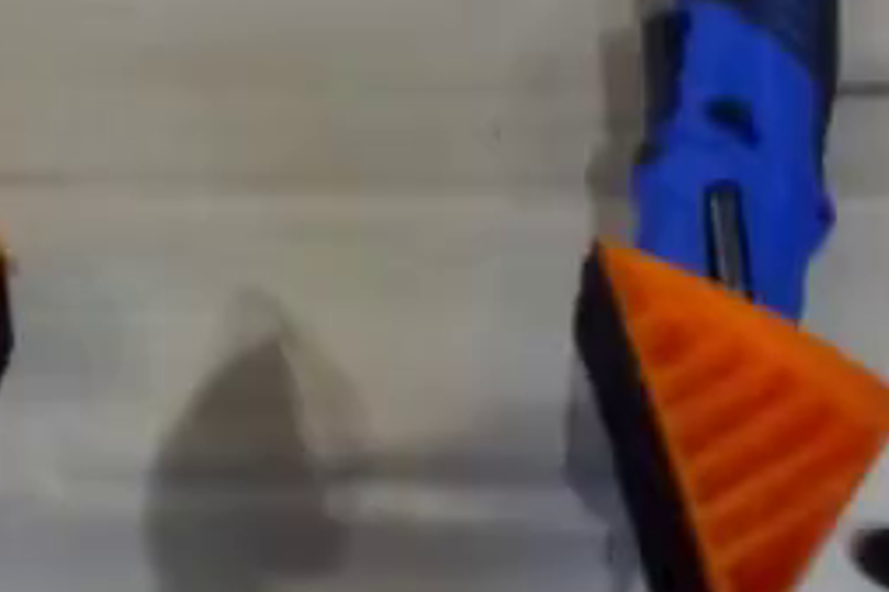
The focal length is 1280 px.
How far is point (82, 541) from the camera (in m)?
0.376
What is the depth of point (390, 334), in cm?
38.3
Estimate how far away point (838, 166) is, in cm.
38.6
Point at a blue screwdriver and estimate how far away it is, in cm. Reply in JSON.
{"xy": [747, 78], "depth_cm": 35.5}
